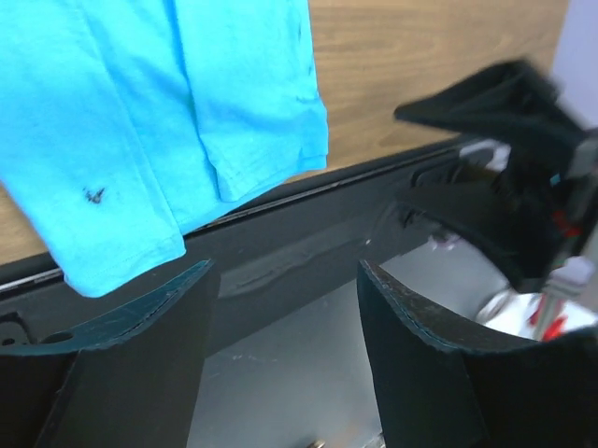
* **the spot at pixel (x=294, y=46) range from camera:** 11.3 inches.
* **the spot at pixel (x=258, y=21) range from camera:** 10.3 inches.
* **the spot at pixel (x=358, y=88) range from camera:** 13.8 inches.
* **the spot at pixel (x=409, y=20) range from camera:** 14.3 inches.
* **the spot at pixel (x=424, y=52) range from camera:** 15.5 inches.
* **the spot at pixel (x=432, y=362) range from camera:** 2.7 inches.
